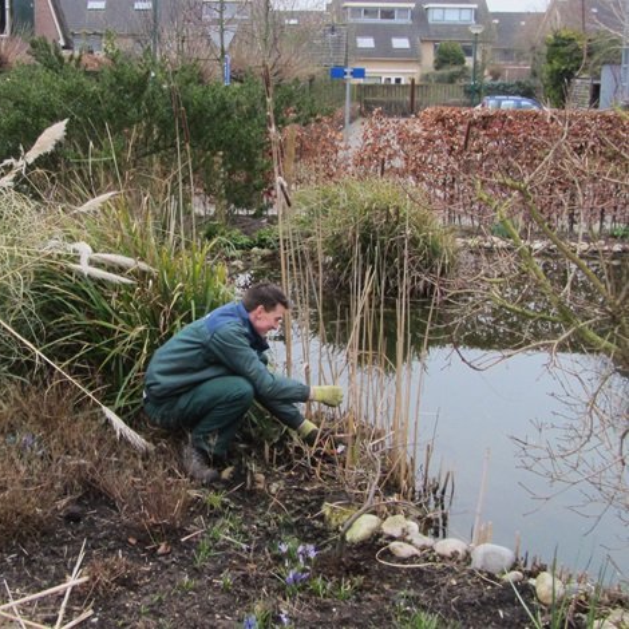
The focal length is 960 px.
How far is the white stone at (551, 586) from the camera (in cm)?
345.9
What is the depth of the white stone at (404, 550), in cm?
385.2
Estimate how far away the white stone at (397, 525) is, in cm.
408.2
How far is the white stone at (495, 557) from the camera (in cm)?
374.2
